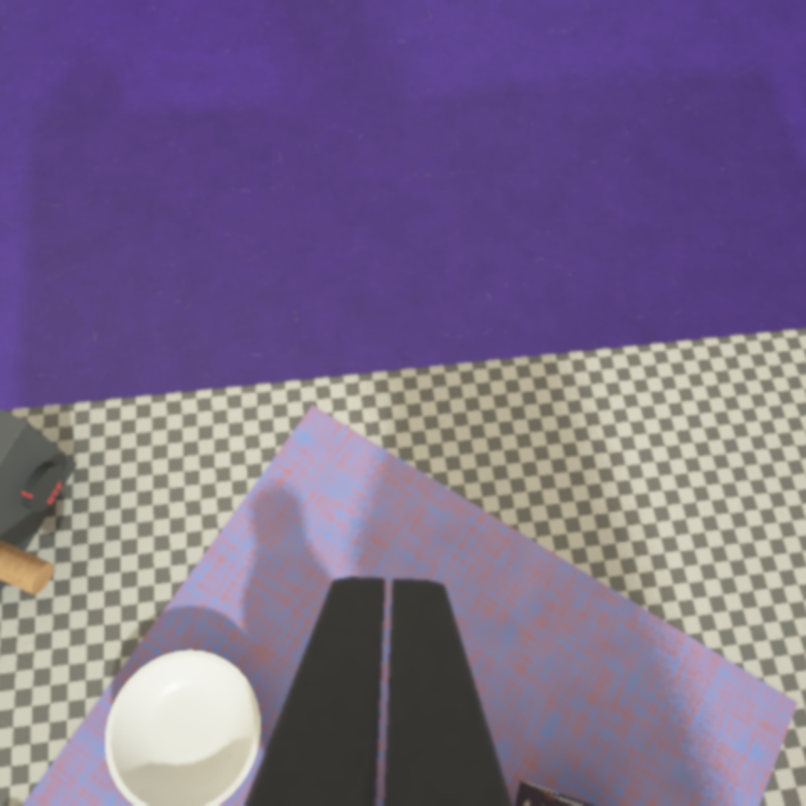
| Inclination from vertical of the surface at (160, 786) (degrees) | 43 |
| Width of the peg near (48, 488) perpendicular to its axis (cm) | 3.1 |
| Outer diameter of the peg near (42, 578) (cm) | 1.9 |
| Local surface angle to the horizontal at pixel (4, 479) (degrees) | 90 |
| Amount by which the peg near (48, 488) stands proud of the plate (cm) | 0.6 |
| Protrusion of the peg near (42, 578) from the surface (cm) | 3.5 |
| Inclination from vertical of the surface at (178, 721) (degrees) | 90 |
